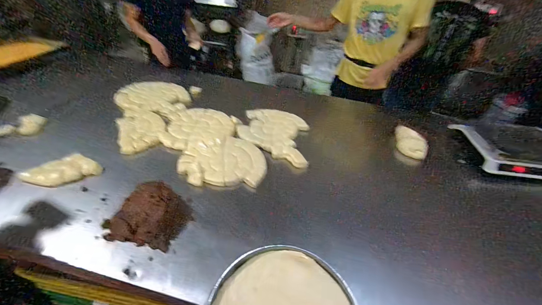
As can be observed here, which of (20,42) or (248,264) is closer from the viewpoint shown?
(248,264)

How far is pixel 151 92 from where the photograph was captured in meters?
1.247

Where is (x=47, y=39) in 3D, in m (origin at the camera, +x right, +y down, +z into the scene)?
(-1.364, -0.691, 1.499)

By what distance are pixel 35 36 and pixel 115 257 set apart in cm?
161.7

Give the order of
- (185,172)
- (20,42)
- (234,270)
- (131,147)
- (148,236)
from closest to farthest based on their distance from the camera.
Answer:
1. (234,270)
2. (148,236)
3. (185,172)
4. (131,147)
5. (20,42)

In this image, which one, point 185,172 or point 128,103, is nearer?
point 185,172

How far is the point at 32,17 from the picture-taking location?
1.383 meters

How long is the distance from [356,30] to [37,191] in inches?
64.50

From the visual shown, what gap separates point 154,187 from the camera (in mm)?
724

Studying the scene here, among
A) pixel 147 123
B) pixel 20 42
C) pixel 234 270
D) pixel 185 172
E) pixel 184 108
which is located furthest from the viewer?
pixel 20 42

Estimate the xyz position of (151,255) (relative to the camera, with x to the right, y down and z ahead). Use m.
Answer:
(-0.308, 0.263, 0.630)

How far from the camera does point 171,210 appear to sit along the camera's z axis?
0.689 metres

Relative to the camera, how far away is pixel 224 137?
1020 mm

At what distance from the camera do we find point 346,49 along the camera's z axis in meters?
1.506

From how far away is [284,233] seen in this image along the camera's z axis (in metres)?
0.718

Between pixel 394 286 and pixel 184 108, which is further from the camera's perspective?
pixel 184 108

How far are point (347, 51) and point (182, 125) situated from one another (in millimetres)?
1085

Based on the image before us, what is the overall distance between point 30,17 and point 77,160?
1.142 metres

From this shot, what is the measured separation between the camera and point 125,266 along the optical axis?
1.996ft

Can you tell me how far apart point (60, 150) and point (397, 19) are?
1.775m

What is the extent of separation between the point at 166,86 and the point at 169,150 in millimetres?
518

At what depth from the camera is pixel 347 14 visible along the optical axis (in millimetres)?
1441

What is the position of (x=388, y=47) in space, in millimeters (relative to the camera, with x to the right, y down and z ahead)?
(653, -581, 1359)
